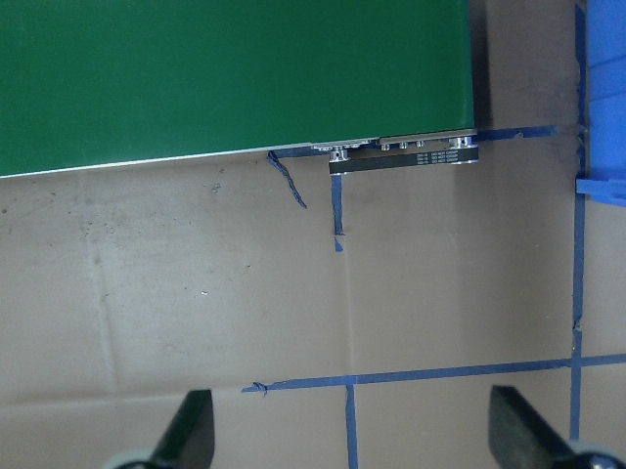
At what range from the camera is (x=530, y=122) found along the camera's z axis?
437 mm

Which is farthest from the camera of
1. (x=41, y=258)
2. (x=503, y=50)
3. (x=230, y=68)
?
(x=41, y=258)

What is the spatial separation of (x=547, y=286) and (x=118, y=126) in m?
0.430

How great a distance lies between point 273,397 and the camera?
0.482 metres

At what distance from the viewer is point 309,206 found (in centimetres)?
45.0

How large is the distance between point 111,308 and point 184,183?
0.151m

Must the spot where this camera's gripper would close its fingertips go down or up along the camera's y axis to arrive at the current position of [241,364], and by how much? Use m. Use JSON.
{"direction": "down", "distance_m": 0.079}

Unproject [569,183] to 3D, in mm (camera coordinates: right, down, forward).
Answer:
(250, -51, 446)

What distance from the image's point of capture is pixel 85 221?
45.1 centimetres

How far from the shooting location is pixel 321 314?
18.40 inches

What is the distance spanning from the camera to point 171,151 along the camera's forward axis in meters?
0.368

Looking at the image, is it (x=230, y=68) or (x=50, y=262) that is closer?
(x=230, y=68)

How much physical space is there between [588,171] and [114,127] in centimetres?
43.4

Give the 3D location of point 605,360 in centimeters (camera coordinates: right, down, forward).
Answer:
(30.5, 13.2, 47.5)

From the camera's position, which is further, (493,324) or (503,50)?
(493,324)

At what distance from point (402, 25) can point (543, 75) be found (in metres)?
0.165

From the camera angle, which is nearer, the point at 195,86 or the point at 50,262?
the point at 195,86

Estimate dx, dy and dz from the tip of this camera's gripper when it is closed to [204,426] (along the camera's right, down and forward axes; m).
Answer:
(-0.045, 0.000, -0.024)

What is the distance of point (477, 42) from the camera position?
425mm

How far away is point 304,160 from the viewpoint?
0.442 m

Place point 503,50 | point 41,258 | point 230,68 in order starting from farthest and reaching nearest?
point 41,258 > point 503,50 > point 230,68

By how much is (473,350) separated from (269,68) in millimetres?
342

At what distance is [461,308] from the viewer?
0.466 metres

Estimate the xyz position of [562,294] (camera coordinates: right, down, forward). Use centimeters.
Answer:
(25.3, 6.1, 46.4)

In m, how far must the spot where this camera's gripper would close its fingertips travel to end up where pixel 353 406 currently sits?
0.348

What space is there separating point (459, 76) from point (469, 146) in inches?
2.19

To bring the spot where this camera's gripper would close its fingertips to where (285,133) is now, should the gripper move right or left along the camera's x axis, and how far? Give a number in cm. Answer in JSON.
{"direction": "left", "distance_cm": 3.6}
